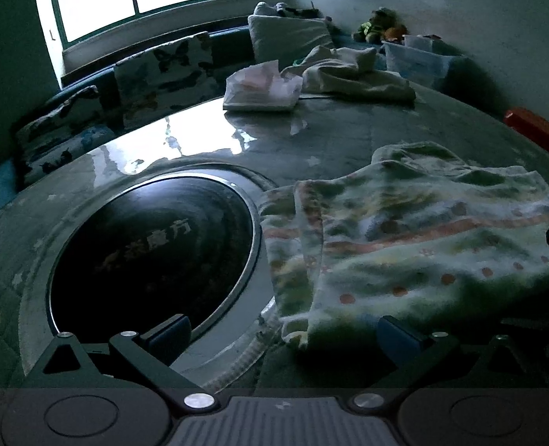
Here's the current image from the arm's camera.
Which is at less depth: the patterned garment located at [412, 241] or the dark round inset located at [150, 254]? The patterned garment.
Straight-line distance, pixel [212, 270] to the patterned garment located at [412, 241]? Approximately 15.7 cm.
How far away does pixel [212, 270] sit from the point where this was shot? Approximately 23.0 cm.
